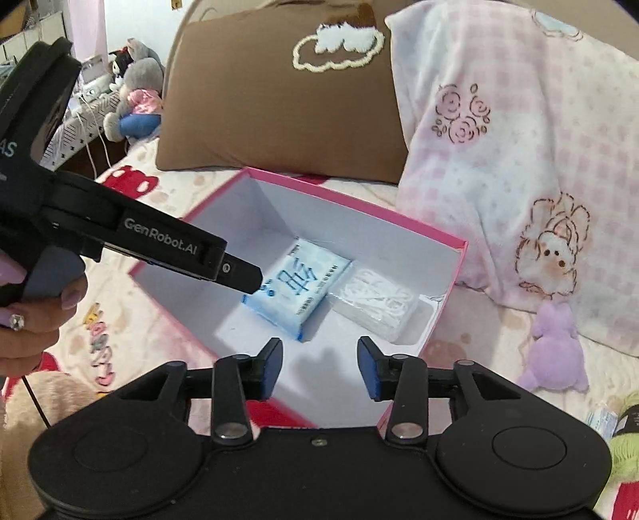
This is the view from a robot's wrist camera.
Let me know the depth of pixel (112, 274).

0.410m

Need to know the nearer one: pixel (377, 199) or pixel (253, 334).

Pixel (253, 334)

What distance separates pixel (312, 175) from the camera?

0.487m

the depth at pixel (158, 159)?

0.570m

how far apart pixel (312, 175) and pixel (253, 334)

0.295m

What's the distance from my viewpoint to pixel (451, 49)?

0.234m

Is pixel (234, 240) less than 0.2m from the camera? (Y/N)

N

